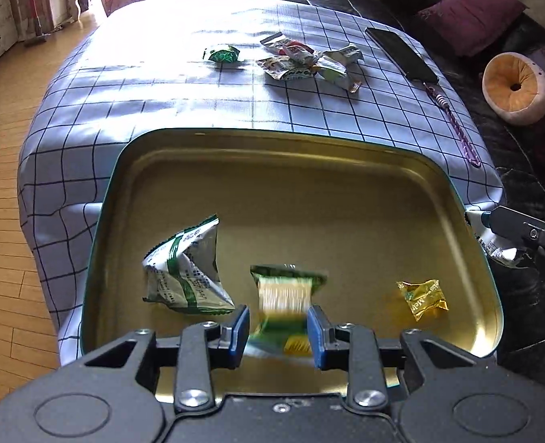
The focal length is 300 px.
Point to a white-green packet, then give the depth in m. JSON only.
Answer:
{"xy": [185, 272], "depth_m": 0.172}

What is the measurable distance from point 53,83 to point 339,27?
0.488 metres

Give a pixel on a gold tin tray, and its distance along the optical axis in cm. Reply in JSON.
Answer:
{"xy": [316, 192], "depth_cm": 26.5}

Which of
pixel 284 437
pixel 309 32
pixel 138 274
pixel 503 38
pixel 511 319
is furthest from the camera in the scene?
pixel 503 38

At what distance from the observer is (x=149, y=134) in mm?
231

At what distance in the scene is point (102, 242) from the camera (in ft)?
0.616

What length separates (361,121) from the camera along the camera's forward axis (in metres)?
0.333

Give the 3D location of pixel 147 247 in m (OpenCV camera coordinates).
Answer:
(-0.094, 0.019, 0.212)

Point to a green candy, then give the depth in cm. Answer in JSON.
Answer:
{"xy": [221, 53], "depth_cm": 34.3}

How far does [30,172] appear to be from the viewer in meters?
0.248

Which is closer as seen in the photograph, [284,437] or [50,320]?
[284,437]

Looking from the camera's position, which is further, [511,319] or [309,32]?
[511,319]

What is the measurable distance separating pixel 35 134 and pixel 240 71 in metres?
0.266

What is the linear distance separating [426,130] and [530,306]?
0.586 meters

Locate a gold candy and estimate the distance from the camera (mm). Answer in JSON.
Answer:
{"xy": [423, 299], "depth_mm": 203}

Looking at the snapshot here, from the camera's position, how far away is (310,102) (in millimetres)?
334

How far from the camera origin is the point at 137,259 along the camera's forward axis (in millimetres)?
206

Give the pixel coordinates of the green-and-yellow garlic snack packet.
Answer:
(286, 297)

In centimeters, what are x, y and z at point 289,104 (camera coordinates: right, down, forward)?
(1.9, -13.4, 32.4)

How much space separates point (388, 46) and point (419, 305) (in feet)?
1.528

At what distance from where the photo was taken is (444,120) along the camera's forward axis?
1.244 feet

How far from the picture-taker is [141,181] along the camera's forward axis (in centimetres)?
23.8
